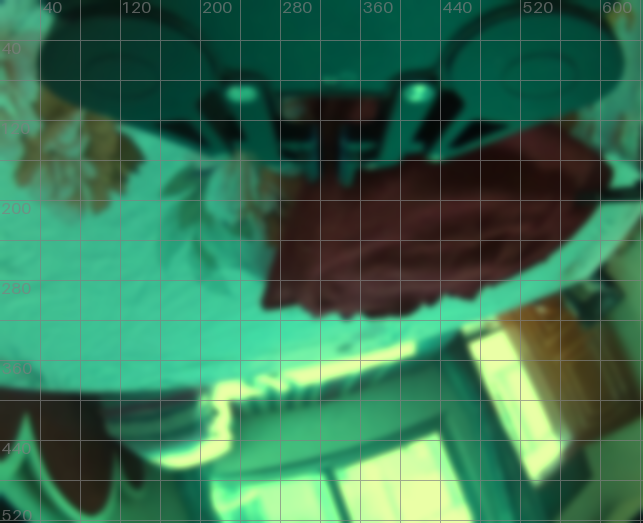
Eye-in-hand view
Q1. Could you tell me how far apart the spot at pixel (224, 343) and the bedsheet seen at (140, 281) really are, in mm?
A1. about 145 millimetres

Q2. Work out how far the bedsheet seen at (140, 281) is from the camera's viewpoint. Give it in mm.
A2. about 214 millimetres

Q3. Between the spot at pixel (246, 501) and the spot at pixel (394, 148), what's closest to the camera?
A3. the spot at pixel (394, 148)

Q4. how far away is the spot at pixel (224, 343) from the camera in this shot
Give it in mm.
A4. about 326 millimetres

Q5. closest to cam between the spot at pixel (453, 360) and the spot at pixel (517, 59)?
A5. the spot at pixel (517, 59)

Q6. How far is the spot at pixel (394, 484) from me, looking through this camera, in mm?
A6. about 1477 millimetres

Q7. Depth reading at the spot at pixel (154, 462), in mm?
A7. about 917 millimetres

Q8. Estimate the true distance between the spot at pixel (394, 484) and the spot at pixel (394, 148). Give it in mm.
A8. about 2138 millimetres

